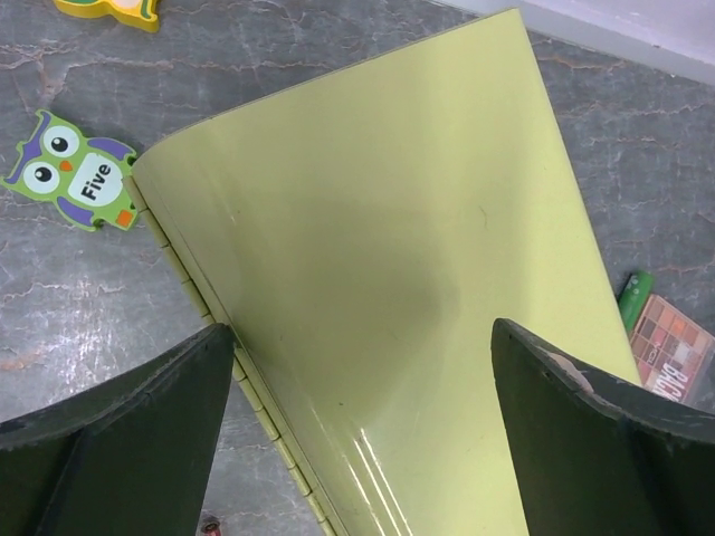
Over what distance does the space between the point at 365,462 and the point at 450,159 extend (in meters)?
0.103

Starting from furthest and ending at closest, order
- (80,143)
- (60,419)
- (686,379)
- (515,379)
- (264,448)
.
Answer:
(686,379), (264,448), (80,143), (515,379), (60,419)

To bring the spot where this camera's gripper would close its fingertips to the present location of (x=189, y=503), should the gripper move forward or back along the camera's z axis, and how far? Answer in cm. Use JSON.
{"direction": "back", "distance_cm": 4.0}

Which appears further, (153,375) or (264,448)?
(264,448)

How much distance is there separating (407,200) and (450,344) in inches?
1.99

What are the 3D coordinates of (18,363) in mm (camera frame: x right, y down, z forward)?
(-203, 57, 291)

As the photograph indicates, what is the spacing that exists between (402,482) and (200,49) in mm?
282

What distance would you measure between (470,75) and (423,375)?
10.4 cm

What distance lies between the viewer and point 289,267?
0.463 feet

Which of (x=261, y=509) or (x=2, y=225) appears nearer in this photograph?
(x=2, y=225)

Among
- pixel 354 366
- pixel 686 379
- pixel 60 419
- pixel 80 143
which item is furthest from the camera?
pixel 686 379

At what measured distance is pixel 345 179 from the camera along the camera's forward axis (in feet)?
0.485

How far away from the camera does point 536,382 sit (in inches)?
4.25

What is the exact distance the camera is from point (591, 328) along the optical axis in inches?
7.55

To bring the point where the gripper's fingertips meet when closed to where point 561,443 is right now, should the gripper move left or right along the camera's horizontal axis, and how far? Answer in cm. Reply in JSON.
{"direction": "right", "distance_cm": 4.0}

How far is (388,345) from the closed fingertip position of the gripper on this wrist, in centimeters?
1.1

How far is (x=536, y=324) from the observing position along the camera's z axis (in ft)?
0.587

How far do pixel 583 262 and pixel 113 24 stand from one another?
0.295 meters

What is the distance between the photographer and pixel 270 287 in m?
0.140

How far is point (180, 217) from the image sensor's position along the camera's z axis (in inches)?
5.42

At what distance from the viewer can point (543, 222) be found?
180mm

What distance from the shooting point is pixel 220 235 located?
13.7cm

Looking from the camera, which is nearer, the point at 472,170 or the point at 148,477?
the point at 148,477

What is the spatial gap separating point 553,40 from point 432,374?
0.350 meters

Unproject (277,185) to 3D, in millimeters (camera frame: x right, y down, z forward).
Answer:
(-23, -24, 140)

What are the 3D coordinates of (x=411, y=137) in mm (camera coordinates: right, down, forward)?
(18, -42, 157)

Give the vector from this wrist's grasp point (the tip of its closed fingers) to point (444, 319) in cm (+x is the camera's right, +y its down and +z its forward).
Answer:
(2.8, -0.2, 1.3)
